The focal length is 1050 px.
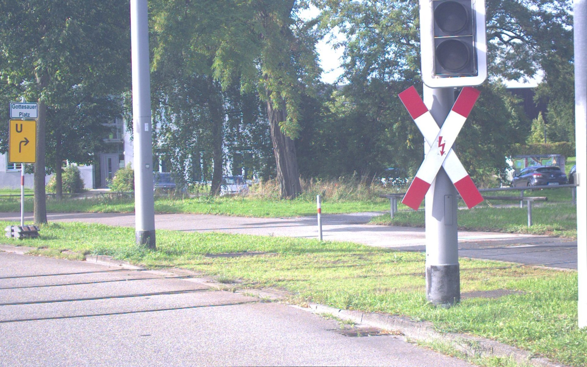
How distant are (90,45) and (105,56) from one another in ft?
3.23

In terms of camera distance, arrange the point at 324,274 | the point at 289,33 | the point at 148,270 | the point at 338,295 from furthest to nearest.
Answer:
the point at 289,33 → the point at 148,270 → the point at 324,274 → the point at 338,295

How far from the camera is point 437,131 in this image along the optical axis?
10494mm

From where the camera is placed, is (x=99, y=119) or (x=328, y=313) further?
(x=99, y=119)

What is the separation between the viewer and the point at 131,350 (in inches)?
350

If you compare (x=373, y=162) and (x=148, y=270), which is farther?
(x=373, y=162)

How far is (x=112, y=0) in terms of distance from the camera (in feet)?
74.5

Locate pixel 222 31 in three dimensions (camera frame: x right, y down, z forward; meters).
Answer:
(-1.71, -3.65, 26.06)

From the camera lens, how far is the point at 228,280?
13889mm

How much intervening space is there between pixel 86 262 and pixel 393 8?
80.7 ft

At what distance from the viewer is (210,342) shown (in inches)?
363

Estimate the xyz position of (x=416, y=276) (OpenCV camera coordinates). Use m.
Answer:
(1.76, 1.34, 14.75)

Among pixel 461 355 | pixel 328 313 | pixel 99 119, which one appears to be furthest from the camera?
pixel 99 119

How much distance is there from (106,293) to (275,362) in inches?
209

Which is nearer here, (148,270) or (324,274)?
(324,274)

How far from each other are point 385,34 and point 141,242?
768 inches

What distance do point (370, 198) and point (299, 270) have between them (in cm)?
1705

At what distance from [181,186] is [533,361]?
99.9 ft

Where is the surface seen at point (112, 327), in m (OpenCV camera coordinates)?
(-1.74, 1.43, 10.20)

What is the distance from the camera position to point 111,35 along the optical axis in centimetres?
2268

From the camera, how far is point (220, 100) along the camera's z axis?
1632 inches

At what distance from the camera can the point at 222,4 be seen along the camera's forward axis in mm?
26446

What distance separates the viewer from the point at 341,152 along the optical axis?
1661 inches
